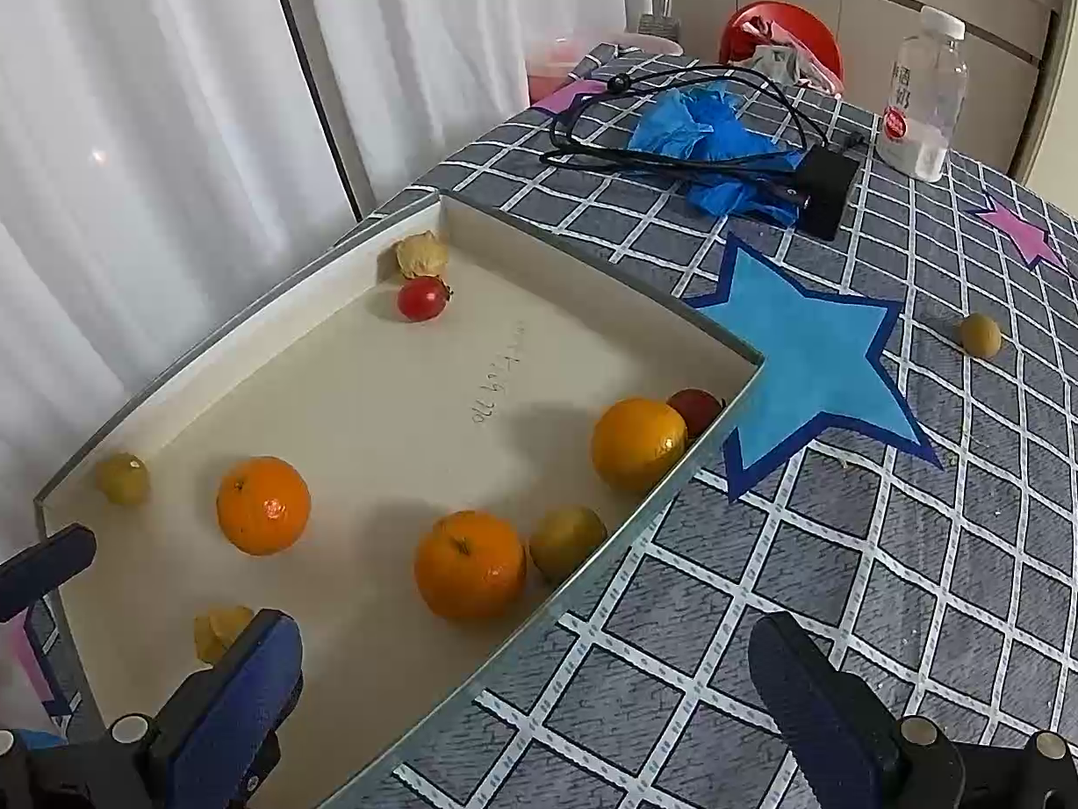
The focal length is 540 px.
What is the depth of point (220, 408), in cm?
25.2
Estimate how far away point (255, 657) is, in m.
0.086
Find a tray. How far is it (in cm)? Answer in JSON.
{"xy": [475, 407], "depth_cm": 23.5}
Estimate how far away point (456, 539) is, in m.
0.169
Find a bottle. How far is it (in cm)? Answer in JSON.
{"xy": [929, 117], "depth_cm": 28.5}
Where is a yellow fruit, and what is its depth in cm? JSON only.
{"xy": [568, 533], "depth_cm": 17.5}
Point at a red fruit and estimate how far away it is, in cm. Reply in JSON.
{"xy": [421, 299], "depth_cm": 26.0}
